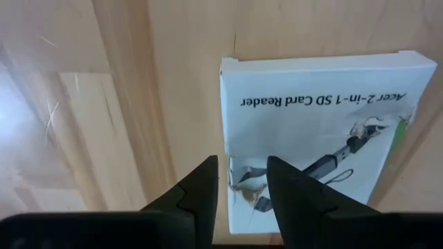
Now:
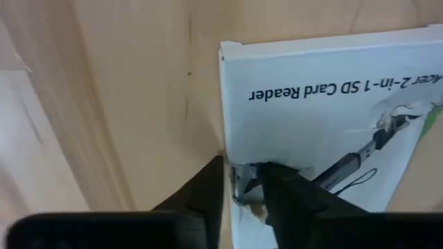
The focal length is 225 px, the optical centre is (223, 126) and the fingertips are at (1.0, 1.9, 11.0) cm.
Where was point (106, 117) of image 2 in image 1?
[163, 109]
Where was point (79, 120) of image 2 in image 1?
[143, 111]
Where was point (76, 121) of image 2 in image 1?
[141, 112]
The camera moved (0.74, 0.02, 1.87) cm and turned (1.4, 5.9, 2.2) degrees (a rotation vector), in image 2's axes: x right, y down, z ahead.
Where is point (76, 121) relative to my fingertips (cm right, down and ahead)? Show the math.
In image 1: (141, 112)
Lens distortion: small
Corrected for the turn = (141, 112) rotated by (-1.4, -5.9, -2.2) degrees = (113, 121)
Parallax in x = 113 - 76 = 37 px
Pixels from centre = 113 - 223 = -110 px
Depth = (focal length * move right - pixels from centre * move ahead) / parallax = (225 * 0.74 - (-110) * 1.87) / 37 = (166.5 - (-205.7)) / 37 = 372.2 / 37 = 10.1 cm
Right of the camera = (x - centre x) * depth / focal length = (76 - 223) * 10.1 / 225 = -6.6 cm
Down from the camera = (y - centre y) * depth / focal length = (121 - 126) * 10.1 / 225 = -0.2 cm
From the fingertips = (right, down, depth) - fingertips = (-6.6, -0.2, 10.1) - (1.0, 1.9, 11.0) = (-7.6, -2.1, -0.9) cm
Between the fingers? no
